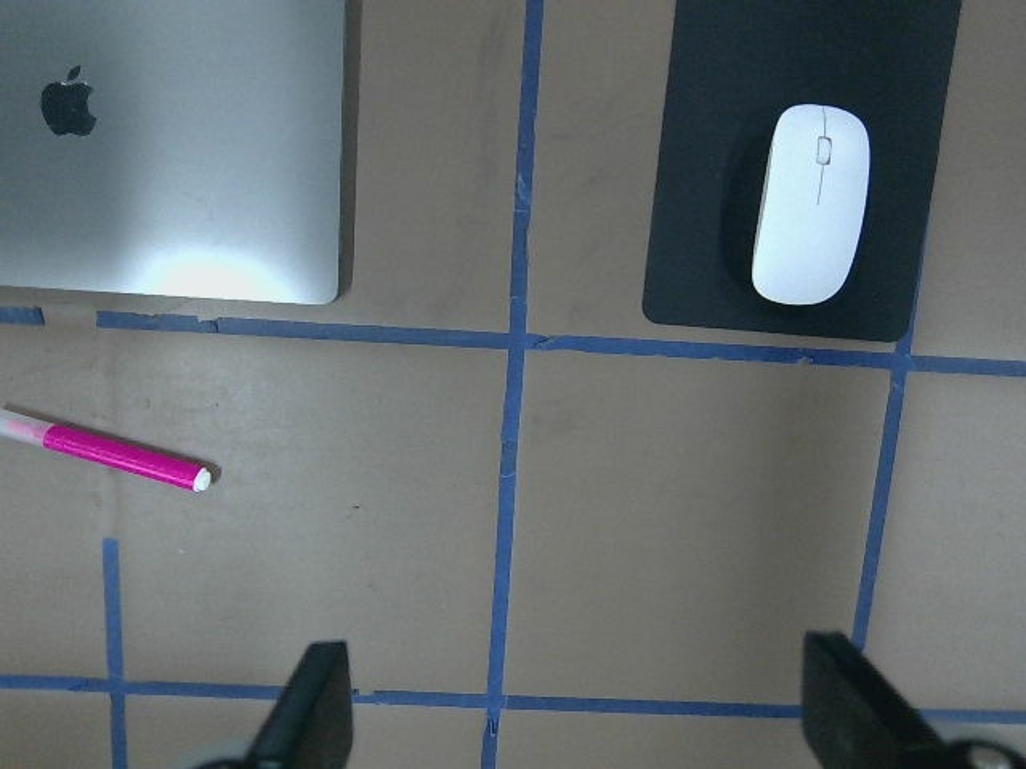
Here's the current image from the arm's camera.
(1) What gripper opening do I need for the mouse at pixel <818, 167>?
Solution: 5.9 centimeters
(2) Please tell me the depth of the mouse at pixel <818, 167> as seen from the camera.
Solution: 41.5 centimeters
